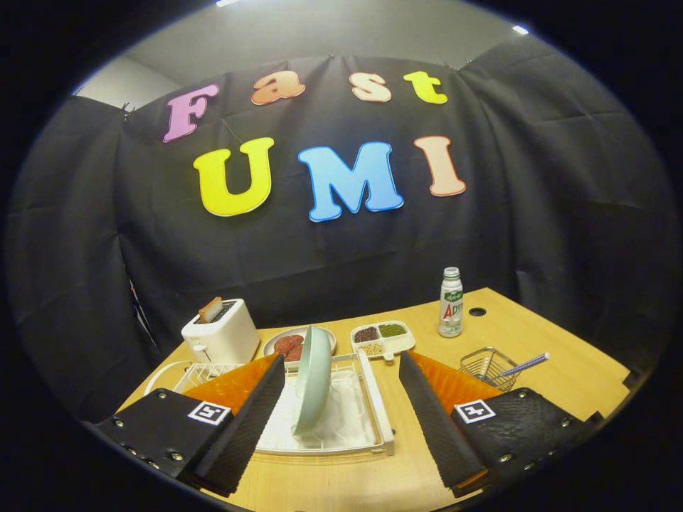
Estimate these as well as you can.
depth excess of the point at [422, 290] over the point at [198, 410] (centimeters)	84.3
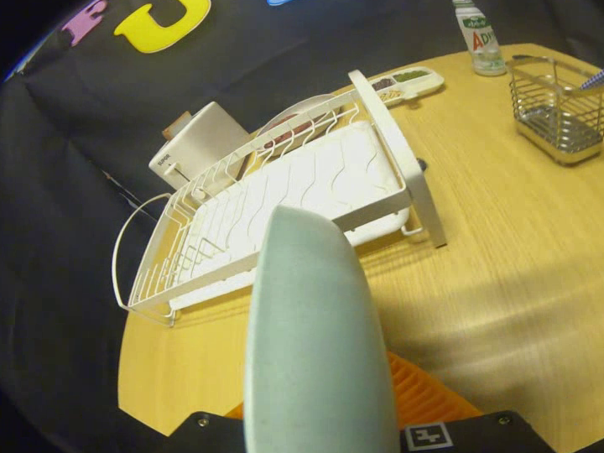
depth excess of the point at [289, 75] over the point at [592, 235] (centimeters)	56.2
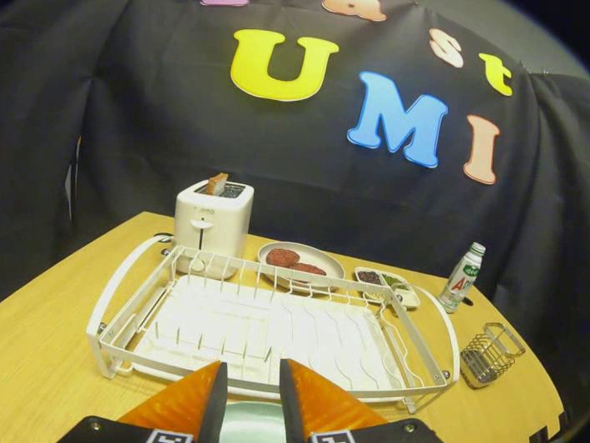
depth excess of the point at [41, 206] over the point at [250, 418] (centimeters)	37.9
